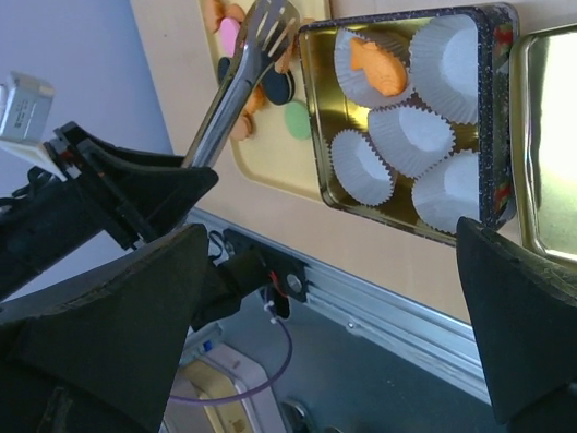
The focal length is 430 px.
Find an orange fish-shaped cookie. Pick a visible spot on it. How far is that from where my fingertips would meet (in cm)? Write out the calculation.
Where the fingertips would meet: pixel (330, 230), depth ≈ 14.9 cm
Orange fish-shaped cookie: pixel (385, 72), depth ≈ 34.8 cm
Forward = object depth - fingertip depth = 34.8 - 14.9 = 19.9 cm
Right of the fingertips ≈ 3.7 cm
Down from the fingertips ≈ -10.1 cm
Distance = √(forward² + right² + down²) = √(19.9² + 3.7² + (-10.1)²) = 22.6 cm
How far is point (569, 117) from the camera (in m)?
0.28
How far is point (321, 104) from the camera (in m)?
0.39
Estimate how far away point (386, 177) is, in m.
0.38
